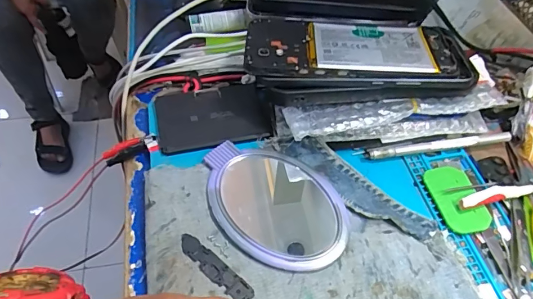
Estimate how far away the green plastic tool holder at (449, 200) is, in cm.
30.2
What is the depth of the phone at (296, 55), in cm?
32.1
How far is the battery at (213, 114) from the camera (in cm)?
34.1
